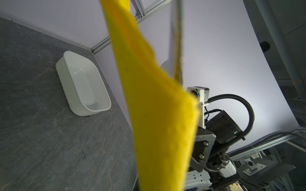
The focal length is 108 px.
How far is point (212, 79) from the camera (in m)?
0.689
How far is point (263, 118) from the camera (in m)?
0.673
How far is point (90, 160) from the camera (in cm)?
36.1
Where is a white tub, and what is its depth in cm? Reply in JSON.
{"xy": [74, 92], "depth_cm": 36.0}
